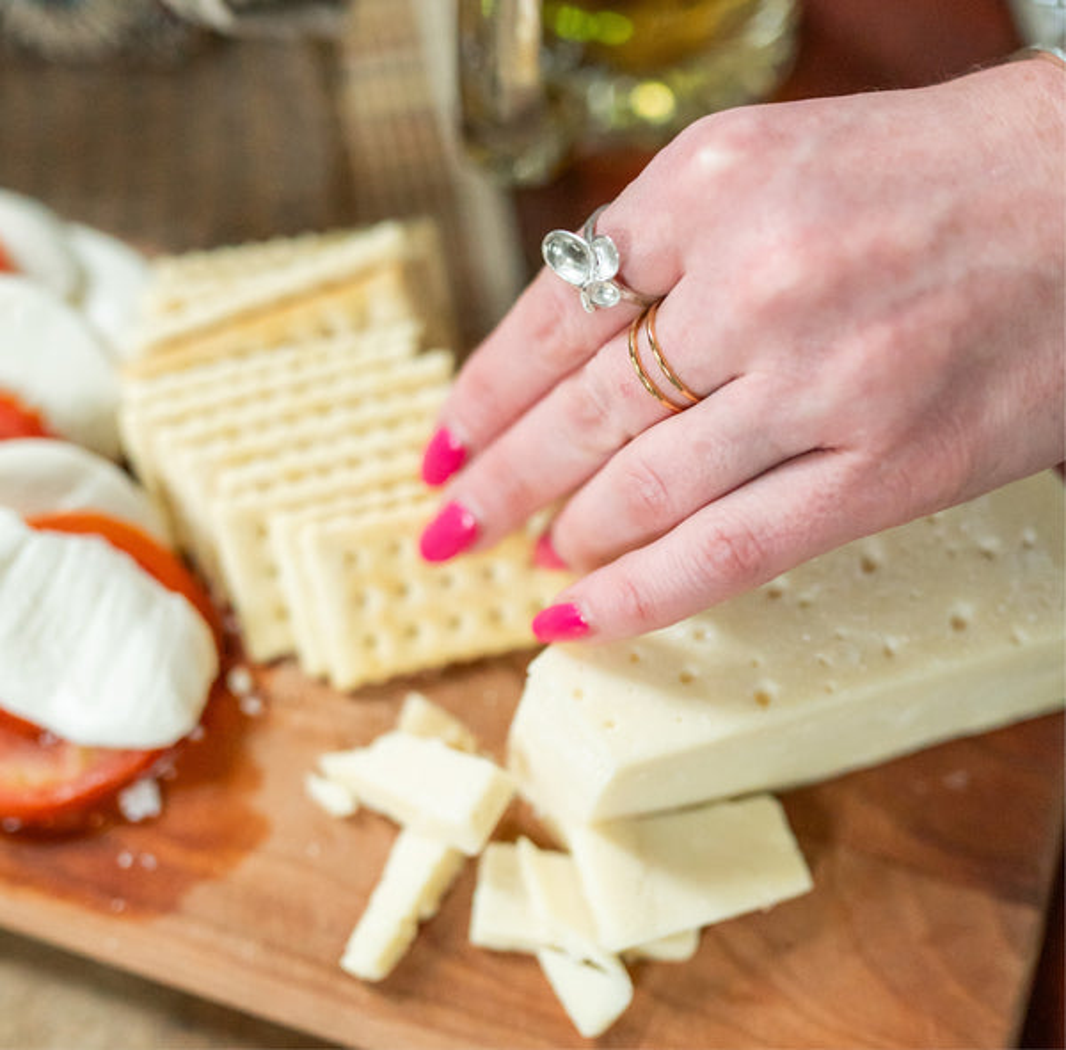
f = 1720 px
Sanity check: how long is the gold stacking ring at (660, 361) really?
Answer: 17 mm
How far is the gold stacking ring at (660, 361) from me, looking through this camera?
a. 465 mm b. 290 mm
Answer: b. 290 mm
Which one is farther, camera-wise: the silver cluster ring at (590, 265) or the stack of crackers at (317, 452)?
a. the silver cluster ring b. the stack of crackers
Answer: b. the stack of crackers
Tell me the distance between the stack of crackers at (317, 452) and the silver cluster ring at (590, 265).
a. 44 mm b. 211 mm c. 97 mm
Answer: c. 97 mm
